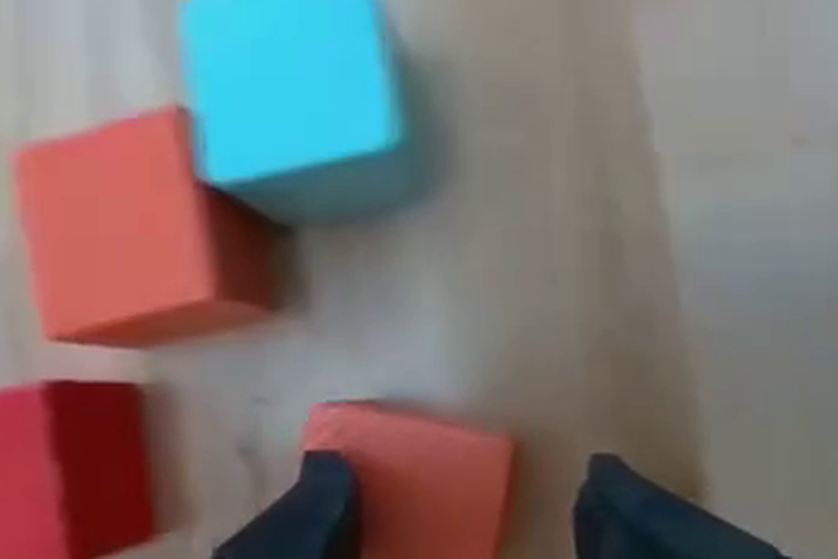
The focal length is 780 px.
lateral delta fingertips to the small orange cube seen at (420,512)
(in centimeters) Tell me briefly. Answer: Around 0.6cm to the left.
